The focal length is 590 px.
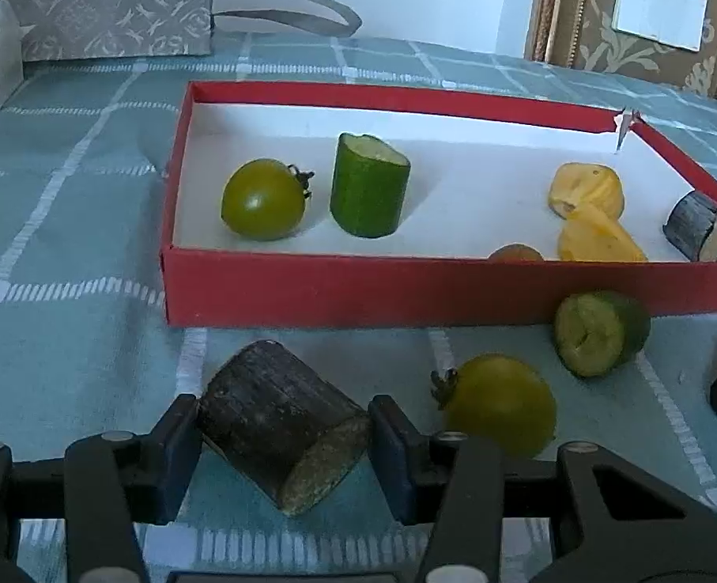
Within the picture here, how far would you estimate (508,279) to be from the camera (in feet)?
0.709

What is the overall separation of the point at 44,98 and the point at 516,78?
455 millimetres

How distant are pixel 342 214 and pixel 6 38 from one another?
312 millimetres

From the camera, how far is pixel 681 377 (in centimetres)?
22.3

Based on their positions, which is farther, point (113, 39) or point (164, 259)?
point (113, 39)

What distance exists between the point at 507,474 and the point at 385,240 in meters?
0.181

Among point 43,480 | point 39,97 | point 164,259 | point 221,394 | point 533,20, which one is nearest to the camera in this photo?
point 43,480

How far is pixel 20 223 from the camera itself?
24.4 cm

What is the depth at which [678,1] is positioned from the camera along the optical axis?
716 mm

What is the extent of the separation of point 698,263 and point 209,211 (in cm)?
22.6

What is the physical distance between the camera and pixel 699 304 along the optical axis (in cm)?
25.4

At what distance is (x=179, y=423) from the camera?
0.406 feet

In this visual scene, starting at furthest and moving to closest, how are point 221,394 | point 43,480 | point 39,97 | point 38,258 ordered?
point 39,97 → point 38,258 → point 221,394 → point 43,480

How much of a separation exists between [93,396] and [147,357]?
0.97 inches

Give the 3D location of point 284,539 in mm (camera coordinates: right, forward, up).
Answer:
(-18, 145, -65)

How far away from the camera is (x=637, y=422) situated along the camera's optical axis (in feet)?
0.653

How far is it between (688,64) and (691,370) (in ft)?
2.534

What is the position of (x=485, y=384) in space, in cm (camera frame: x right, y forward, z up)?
(3.6, 16.4, -2.6)

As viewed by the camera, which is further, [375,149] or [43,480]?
[375,149]

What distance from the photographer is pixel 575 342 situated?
215 millimetres

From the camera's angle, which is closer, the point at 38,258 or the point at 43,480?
the point at 43,480

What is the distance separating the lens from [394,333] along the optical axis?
221 mm

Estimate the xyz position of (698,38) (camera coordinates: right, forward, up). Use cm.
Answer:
(54.5, 75.4, 38.1)
